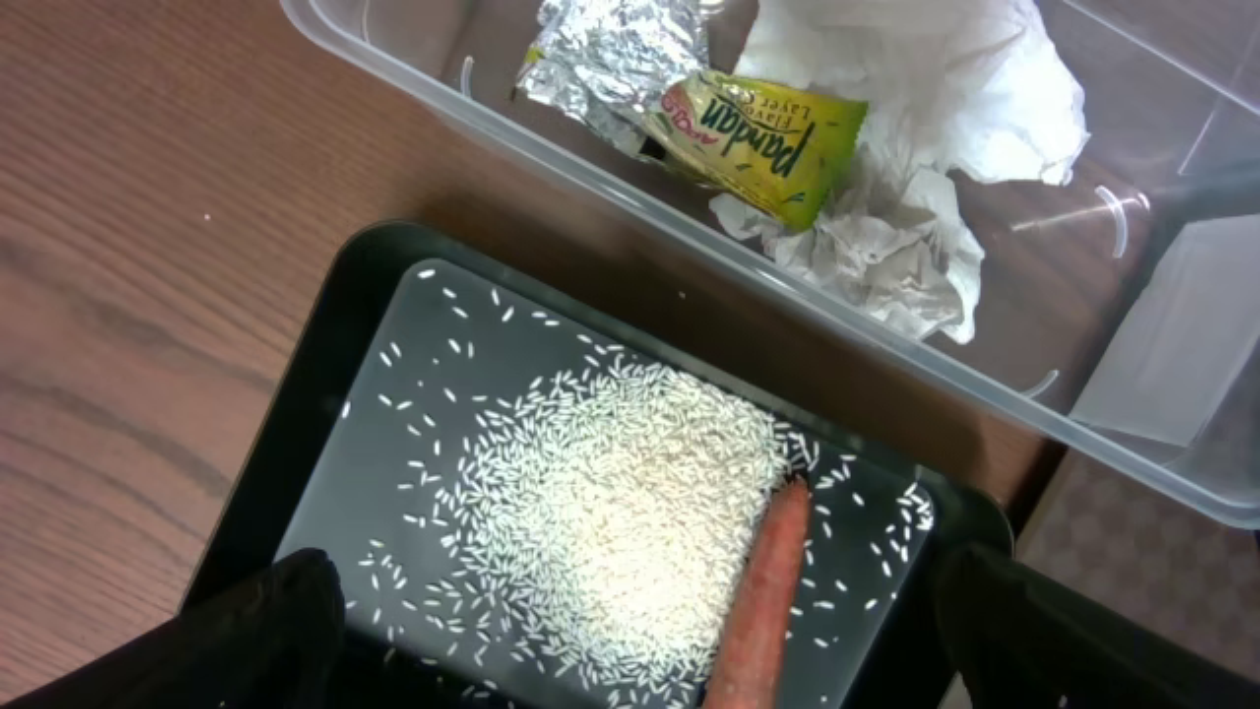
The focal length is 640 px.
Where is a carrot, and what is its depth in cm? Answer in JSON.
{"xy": [751, 650], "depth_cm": 25.0}
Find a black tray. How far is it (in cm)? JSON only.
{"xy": [300, 499], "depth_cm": 26.4}
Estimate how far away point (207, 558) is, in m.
0.23
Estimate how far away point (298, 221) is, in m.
0.26
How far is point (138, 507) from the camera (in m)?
0.27
